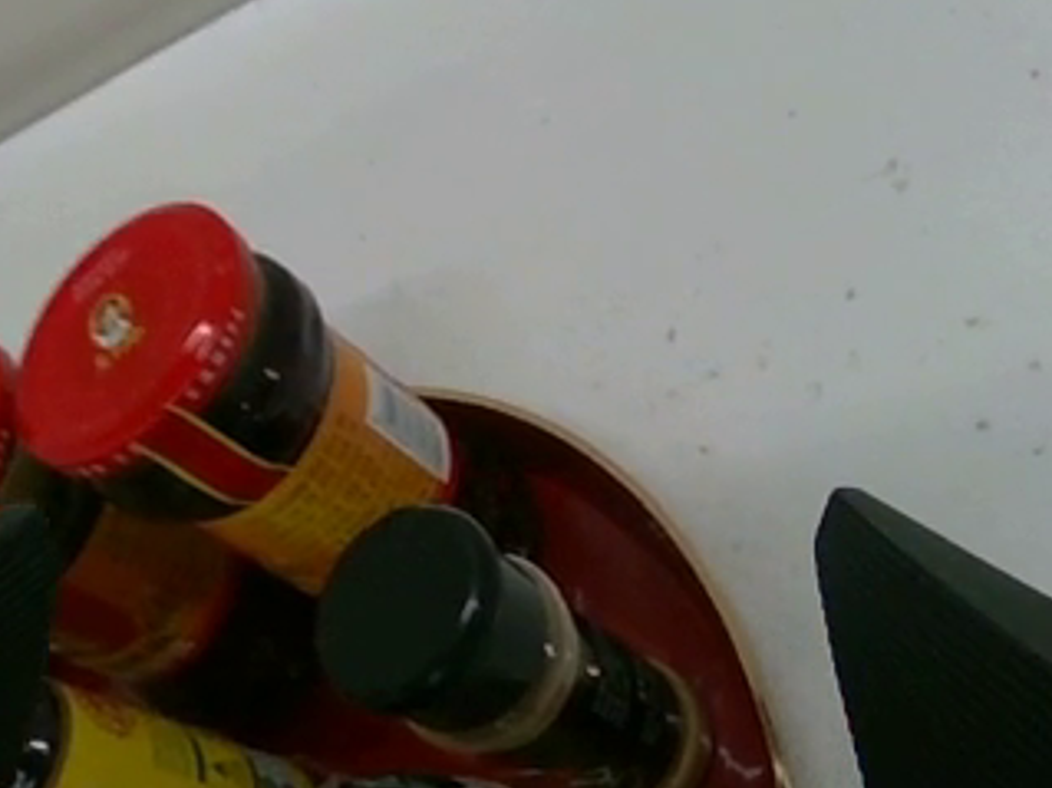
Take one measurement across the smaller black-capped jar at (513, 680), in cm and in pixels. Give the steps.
Real size ≈ 3.4 cm
Edges: (461, 750), (568, 607)
Apparent size = √((568 − 461)² + (750 − 607)²) = 179 px
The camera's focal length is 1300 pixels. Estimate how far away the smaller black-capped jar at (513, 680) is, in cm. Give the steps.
Depth = focal length × real size ÷ apparent size = 1300 × 3.4 ÷ 179 = 24.7 cm
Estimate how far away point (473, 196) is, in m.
0.455
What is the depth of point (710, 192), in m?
0.396
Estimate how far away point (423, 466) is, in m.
0.322
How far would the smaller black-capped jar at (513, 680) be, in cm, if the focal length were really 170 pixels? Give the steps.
Depth = focal length × real size ÷ apparent size = 170 × 3.4 ÷ 179 = 3.2 cm
